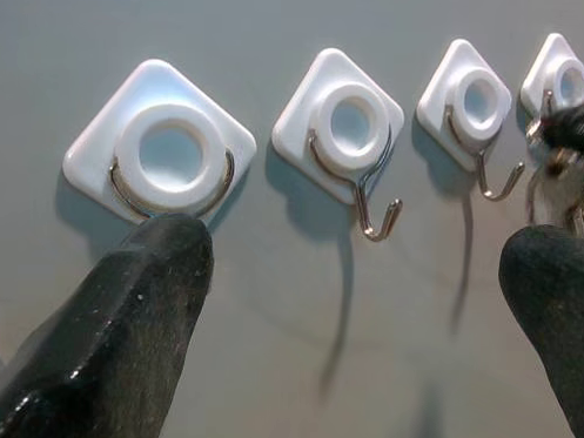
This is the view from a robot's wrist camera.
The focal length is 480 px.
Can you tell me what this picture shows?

A row of four white diamond-shaped wall hooks is mounted on a grey surface, with two dark gripper fingers in the foreground and something hanging at the far right.

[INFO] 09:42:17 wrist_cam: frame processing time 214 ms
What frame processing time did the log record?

The log recorded a frame processing time of 214 ms.

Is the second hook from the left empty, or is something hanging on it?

The second hook from the left is empty.

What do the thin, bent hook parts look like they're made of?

Shiny metal wire

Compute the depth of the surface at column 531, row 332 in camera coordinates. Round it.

Approx. 0.09 metres

